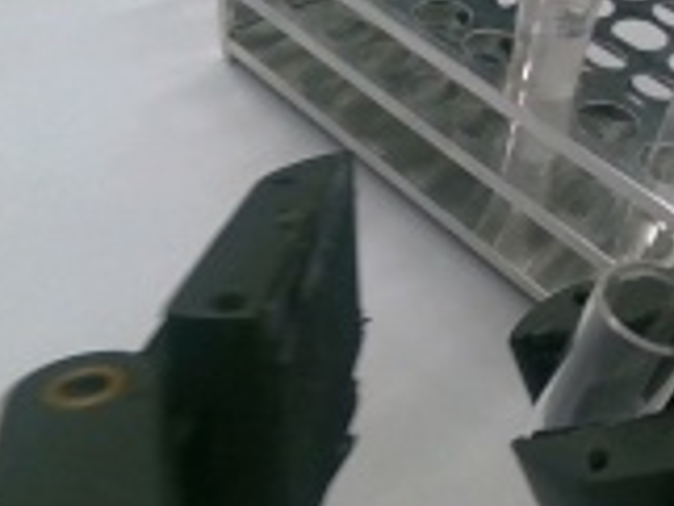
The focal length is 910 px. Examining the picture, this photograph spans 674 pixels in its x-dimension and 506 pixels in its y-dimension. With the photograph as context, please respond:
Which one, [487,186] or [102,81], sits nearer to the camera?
[487,186]

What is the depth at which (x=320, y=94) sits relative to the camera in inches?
13.91

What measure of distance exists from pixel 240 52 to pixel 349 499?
0.202m

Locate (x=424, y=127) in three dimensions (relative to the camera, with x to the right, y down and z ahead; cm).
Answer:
(3.0, -4.2, 30.1)

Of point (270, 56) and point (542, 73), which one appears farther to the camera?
point (270, 56)

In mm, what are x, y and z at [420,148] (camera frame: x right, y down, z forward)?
(31, -37, 323)

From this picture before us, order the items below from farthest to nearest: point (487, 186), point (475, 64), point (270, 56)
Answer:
1. point (270, 56)
2. point (487, 186)
3. point (475, 64)

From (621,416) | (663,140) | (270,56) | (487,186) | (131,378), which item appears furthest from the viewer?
(270,56)

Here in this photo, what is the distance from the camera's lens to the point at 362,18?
327mm

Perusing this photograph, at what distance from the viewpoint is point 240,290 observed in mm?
78

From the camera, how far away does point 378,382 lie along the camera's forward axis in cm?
28.0

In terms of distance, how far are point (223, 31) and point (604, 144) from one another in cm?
19.1

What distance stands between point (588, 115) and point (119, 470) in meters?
0.220

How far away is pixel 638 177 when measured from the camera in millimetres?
236

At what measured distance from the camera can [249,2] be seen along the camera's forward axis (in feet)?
1.171

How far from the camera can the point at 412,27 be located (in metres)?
0.287

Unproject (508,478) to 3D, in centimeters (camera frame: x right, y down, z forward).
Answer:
(4.9, 6.4, 25.7)

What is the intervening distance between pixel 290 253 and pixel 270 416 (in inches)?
0.60

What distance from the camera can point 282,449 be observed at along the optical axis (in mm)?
78

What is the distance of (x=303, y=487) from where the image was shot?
0.083 metres

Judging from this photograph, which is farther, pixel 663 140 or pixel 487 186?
pixel 487 186

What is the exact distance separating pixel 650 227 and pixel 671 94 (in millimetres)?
50
